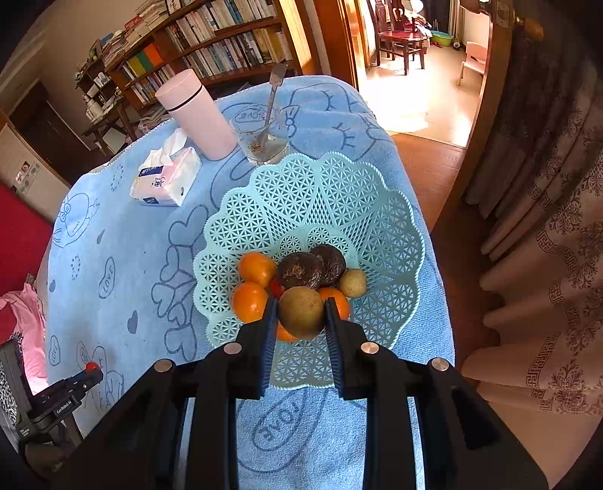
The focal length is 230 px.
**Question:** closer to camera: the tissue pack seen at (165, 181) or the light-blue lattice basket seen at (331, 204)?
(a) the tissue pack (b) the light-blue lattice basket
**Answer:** (b)

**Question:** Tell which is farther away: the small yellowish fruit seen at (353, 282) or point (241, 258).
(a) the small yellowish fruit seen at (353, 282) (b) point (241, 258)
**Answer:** (b)

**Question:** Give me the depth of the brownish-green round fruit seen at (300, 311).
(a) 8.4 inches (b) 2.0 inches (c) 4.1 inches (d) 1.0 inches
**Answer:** (c)

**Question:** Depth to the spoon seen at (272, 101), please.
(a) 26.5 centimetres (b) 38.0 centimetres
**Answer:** (a)

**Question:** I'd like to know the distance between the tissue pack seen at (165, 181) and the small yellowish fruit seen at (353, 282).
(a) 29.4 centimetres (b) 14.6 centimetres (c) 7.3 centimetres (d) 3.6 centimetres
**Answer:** (a)

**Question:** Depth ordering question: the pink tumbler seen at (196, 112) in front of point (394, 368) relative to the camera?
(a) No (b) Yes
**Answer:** (a)

